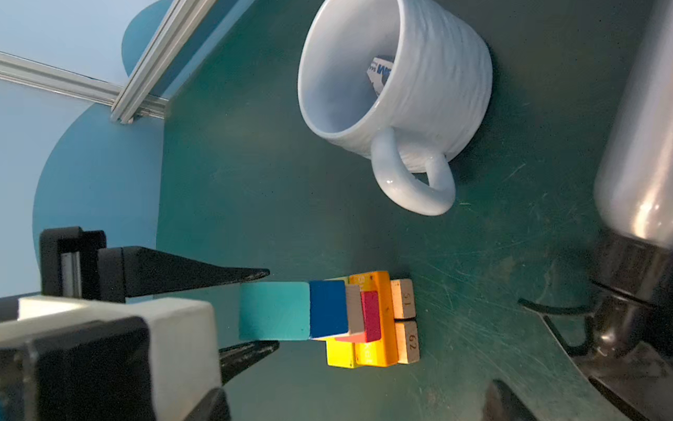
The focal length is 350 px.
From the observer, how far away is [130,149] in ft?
2.47

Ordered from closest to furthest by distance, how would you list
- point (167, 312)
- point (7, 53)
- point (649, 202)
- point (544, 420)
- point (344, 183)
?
point (167, 312), point (649, 202), point (544, 420), point (344, 183), point (7, 53)

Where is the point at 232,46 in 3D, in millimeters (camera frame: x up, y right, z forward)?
(234, -158, 538)

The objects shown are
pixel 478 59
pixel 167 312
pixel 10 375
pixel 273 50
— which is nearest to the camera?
pixel 10 375

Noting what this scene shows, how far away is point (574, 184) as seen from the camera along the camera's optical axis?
182 mm

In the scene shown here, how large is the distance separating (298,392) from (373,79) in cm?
27.4

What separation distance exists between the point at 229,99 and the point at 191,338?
0.48 metres

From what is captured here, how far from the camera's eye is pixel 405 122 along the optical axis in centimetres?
19.0

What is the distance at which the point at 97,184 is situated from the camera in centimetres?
71.1

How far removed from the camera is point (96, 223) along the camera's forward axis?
27.66 inches

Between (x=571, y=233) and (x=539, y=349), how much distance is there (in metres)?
0.06

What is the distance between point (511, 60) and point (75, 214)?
772 mm

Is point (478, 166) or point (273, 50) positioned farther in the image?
point (273, 50)

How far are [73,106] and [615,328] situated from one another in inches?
34.48

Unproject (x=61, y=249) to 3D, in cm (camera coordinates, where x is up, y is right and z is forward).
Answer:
(-1.6, -12.0, 15.8)

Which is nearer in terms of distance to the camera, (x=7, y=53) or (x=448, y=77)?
(x=448, y=77)

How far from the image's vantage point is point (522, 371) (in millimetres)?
194

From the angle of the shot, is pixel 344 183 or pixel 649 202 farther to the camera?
pixel 344 183

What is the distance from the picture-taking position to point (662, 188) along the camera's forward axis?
127 millimetres

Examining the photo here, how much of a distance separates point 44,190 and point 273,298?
68.0 cm

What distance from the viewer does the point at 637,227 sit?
134mm

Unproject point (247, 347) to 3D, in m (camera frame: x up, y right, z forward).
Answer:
(-0.069, -0.047, 0.193)

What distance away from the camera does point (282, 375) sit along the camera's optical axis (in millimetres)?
365
